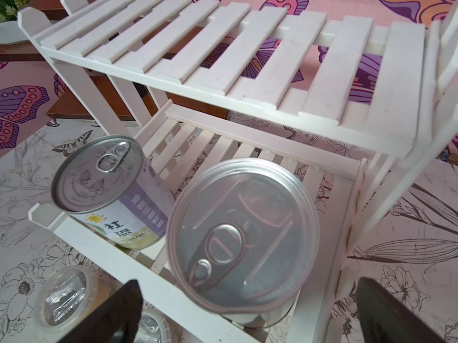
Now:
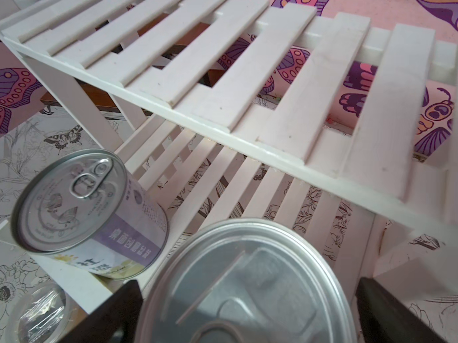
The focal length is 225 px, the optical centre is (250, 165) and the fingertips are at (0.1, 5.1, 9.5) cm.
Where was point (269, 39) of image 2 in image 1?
[250, 32]
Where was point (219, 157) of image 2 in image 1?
[216, 147]
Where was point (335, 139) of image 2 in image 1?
[297, 93]
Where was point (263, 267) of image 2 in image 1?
[253, 189]
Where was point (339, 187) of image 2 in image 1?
[300, 122]
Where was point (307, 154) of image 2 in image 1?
[278, 102]
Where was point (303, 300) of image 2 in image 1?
[283, 204]
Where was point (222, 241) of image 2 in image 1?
[223, 174]
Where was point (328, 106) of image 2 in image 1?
[293, 73]
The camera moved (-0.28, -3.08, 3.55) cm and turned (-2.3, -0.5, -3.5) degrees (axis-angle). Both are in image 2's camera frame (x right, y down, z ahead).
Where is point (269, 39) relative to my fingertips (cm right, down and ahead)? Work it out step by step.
Same point in image 1: (250, 32)
Lens distortion: small, but non-square pixels can throw off triangulation
Depth by eye ≈ 12.0 cm
Right of the camera ≈ 1.1 cm
Down from the camera ≈ -6.3 cm
From the fingertips = (right, down, depth) − fingertips = (1.1, -6.3, 12.0) − (0.1, 5.1, 9.5) = (1.0, -11.4, 2.5) cm
Between the fingers? no
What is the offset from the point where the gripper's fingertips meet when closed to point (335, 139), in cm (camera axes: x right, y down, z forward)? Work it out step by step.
Same point in image 1: (297, 93)
Lens distortion: small, but non-square pixels can throw off triangulation
Depth by eye ≈ 8.6 cm
Right of the camera = (x − centre x) × depth ÷ focal length = (335 − 250) × 8.6 ÷ 225 = 3.2 cm
Down from the camera = (y − centre y) × depth ÷ focal length = (139 − 165) × 8.6 ÷ 225 = -1.0 cm
From the fingertips = (right, down, depth) − fingertips = (3.2, -1.0, 8.6) − (0.1, 5.1, 9.5) = (3.1, -6.1, -0.9) cm
Between the fingers? no
